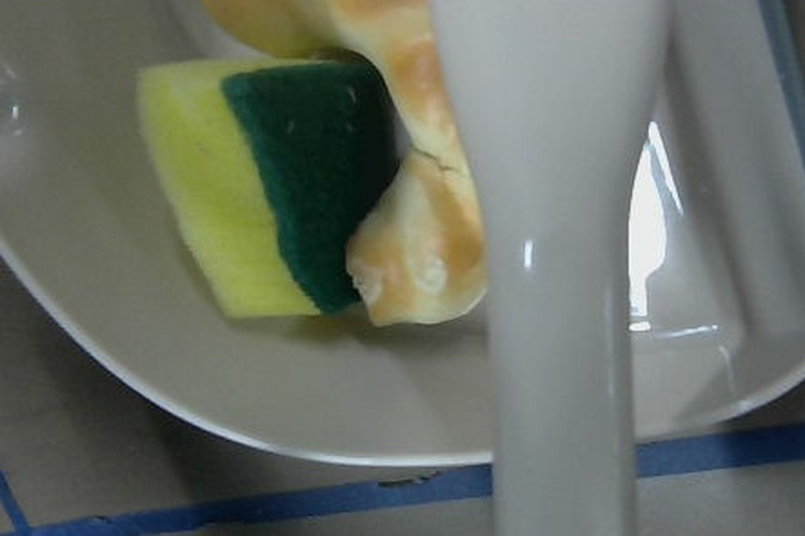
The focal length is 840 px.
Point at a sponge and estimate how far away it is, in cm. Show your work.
Location: (269, 149)
Endpoints: (263, 61), (275, 315)
Apparent size = √((275 − 263)² + (315 − 61)²) = 254 px
Physical size ≈ 5.7 cm
Distance = focal length × physical size ÷ apparent size = 840 × 5.7 ÷ 254 = 18.9 cm
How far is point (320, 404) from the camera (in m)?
0.209
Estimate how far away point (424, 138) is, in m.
0.180
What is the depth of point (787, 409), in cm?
20.2
